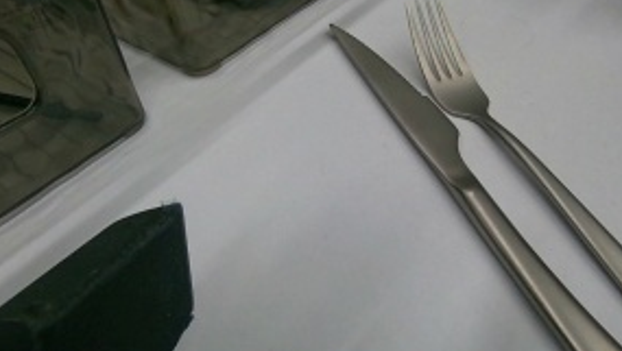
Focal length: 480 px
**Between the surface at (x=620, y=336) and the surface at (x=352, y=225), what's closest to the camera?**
the surface at (x=620, y=336)

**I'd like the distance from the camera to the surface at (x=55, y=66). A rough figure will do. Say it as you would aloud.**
eighteen centimetres

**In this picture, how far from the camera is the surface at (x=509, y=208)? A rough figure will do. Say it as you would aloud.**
seventeen centimetres

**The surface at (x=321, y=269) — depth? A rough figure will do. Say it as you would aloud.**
sixteen centimetres

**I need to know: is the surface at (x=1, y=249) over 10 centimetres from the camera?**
yes

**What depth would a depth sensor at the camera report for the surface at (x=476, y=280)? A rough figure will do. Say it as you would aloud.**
fifteen centimetres

